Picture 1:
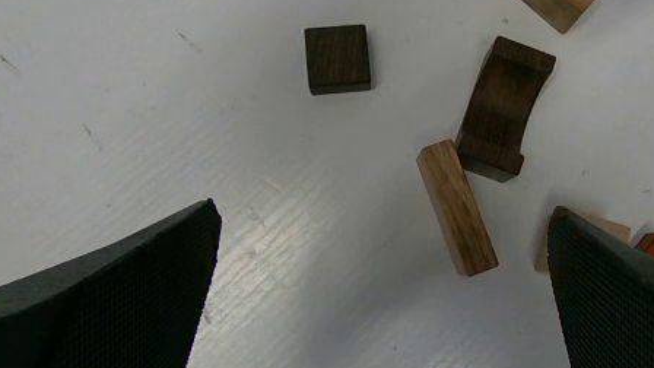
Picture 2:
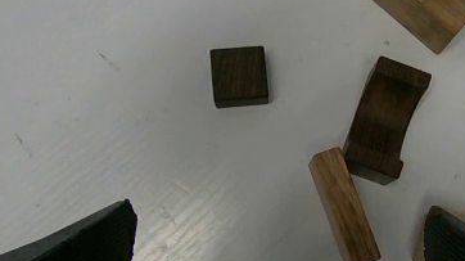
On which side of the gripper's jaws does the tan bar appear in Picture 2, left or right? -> right
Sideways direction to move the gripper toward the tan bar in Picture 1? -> right
